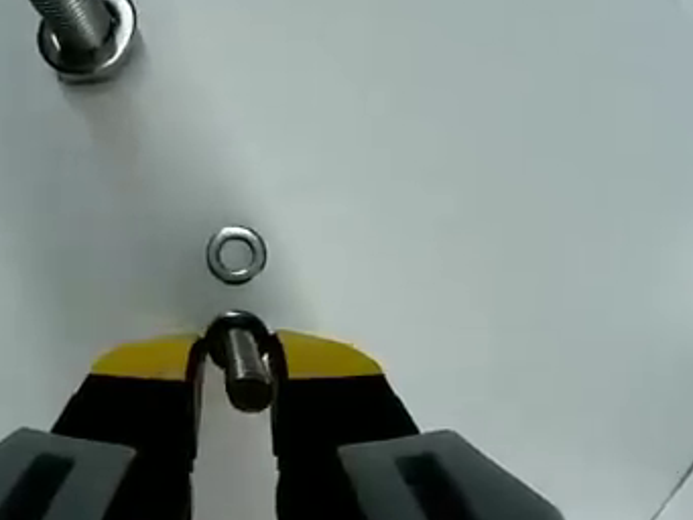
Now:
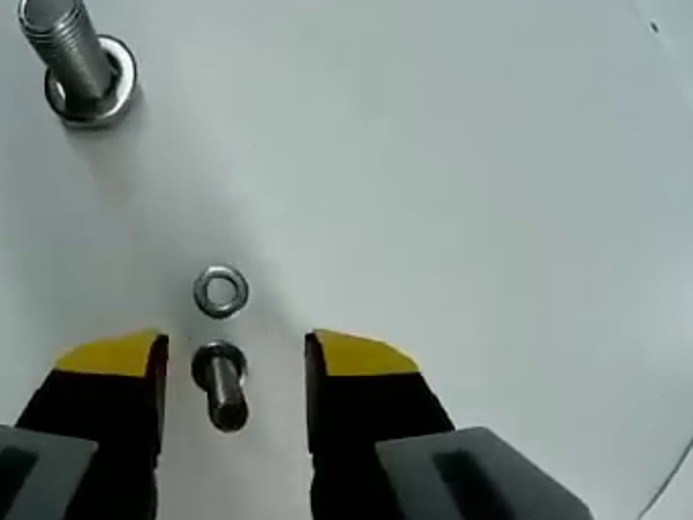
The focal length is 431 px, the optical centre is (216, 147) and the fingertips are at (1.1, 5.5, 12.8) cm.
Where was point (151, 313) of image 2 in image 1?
[161, 285]
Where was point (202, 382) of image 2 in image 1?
[219, 359]
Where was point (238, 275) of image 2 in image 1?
[255, 236]
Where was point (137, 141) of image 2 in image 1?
[139, 92]
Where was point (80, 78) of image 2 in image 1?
[74, 22]
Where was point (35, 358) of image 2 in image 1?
[41, 340]
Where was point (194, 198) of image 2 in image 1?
[202, 153]
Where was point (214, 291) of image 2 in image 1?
[228, 255]
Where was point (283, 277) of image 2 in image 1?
[293, 245]
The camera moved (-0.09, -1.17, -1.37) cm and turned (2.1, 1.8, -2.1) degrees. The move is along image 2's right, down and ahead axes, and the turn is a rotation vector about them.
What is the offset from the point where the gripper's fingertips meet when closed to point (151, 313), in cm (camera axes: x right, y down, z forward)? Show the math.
In image 1: (161, 285)
Lens distortion: too large to triangulate
Depth by eye ~ 14.9 cm
Right of the camera ~ -2.4 cm
Down from the camera ~ 6.2 cm
From the fingertips = (right, down, depth) - fingertips = (-2.4, 6.2, 14.9) - (1.1, 5.5, 12.8) = (-3.5, 0.7, 2.1) cm
Between the fingers? no
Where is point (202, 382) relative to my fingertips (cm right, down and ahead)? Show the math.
In image 1: (219, 359)
Lens distortion: too large to triangulate
Depth by eye ~ 14.0 cm
Right of the camera ~ -0.5 cm
Down from the camera ~ 8.6 cm
From the fingertips = (right, down, depth) - fingertips = (-0.5, 8.6, 14.0) - (1.1, 5.5, 12.8) = (-1.6, 3.1, 1.2) cm
Between the fingers? no
